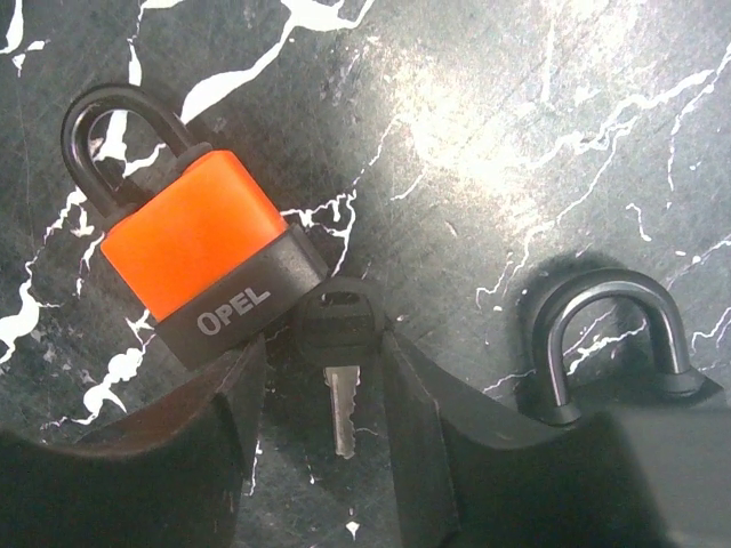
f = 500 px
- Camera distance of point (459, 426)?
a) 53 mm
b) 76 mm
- b)
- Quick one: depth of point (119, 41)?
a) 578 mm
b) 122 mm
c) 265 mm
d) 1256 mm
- b)
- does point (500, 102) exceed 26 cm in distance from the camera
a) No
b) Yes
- a)
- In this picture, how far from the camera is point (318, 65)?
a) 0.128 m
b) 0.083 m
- a)
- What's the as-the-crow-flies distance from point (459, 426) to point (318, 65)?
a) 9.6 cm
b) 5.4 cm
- a)
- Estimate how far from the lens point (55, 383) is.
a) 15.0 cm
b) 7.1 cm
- a)
